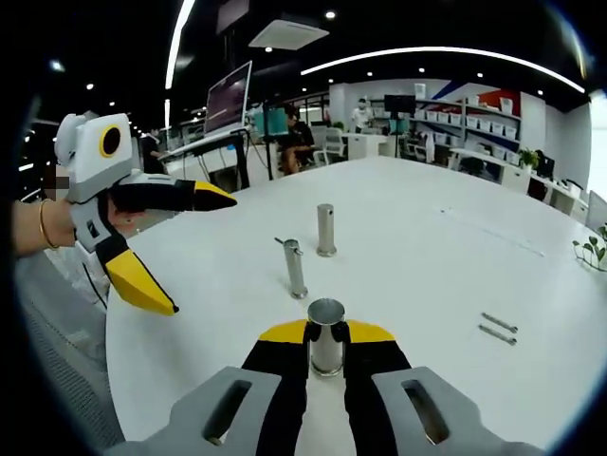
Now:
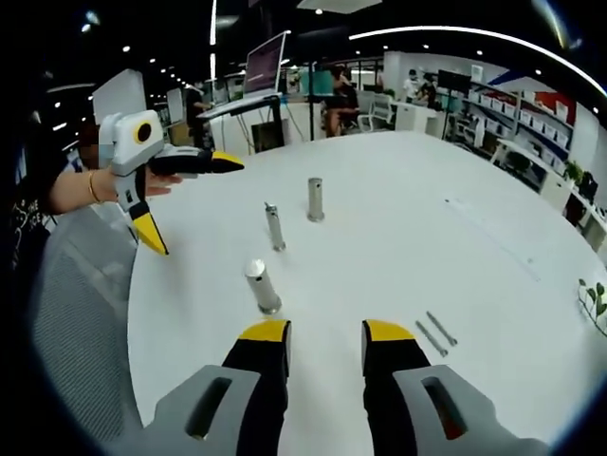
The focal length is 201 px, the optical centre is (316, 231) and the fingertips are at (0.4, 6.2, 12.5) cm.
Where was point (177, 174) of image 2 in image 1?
[147, 211]
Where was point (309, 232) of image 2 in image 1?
[326, 269]
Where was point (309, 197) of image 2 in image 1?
[319, 228]
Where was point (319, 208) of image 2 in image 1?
[330, 240]
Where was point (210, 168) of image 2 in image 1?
[190, 204]
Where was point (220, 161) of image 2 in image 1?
[205, 193]
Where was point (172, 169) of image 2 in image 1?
[140, 204]
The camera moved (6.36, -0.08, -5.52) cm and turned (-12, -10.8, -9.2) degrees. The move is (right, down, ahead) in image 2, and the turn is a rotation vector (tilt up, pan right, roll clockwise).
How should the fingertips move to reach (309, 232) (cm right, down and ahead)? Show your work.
In image 1: (326, 269)
Lens distortion: small
Without the rotation = (326, 269) rotated by (12, 10.8, 9.2) degrees = (361, 231)
Disparity in x = 361 − 309 = 52 px
Pixels from centre = 361 − 316 = 45 px
Depth = (focal length × move right − pixels from centre × move ahead) / disparity = (201 × 6.36 − 45 × (-5.52)) / 52 = (1278.36 − (-248.4)) / 52 = 1526.76 / 52 = 29.4 cm
Right of the camera = (x − centre x) × depth / focal length = (309 − 316) × 29.4 / 201 = -1.0 cm
Down from the camera = (y − centre y) × depth / focal length = (232 − 231) × 29.4 / 201 = 0.1 cm
Offset = (right, down, depth) − fingertips = (-1.0, 0.1, 29.4) − (0.4, 6.2, 12.5) = (-1.4, -6.1, 16.9) cm
Would the fingertips close on that exact spot? no
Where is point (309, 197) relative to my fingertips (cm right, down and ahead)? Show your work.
In image 1: (319, 228)
Lens distortion: small
Without the rotation = (319, 228) rotated by (12, 10.8, 9.2) degrees = (362, 188)
Disparity in x = 362 − 309 = 53 px
Pixels from centre = 362 − 316 = 46 px
Depth = (focal length × move right − pixels from centre × move ahead) / disparity = (201 × 6.36 − 46 × (-5.52)) / 53 = (1278.36 − (-253.92)) / 53 = 1532.28 / 53 = 28.9 cm
Right of the camera = (x − centre x) × depth / focal length = (309 − 316) × 28.9 / 201 = -1.0 cm
Down from the camera = (y − centre y) × depth / focal length = (197 − 231) × 28.9 / 201 = -4.9 cm
Offset = (right, down, depth) − fingertips = (-1.0, -4.9, 28.9) − (0.4, 6.2, 12.5) = (-1.4, -11.1, 16.4) cm
Would the fingertips close on that exact spot? no
